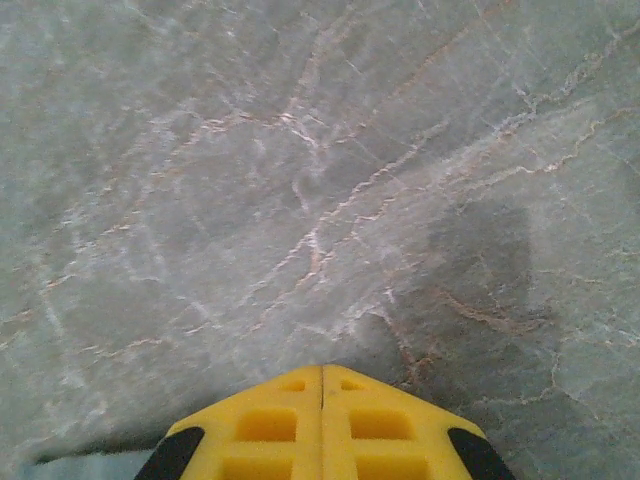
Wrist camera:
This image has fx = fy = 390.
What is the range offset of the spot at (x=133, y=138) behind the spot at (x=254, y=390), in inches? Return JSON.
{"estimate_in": 3.4}
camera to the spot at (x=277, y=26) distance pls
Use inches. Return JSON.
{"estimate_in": 5.5}
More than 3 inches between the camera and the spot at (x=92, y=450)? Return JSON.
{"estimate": true}
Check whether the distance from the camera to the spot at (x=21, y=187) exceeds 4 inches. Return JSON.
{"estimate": true}
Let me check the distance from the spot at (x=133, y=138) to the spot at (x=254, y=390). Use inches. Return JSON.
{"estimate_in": 5.2}
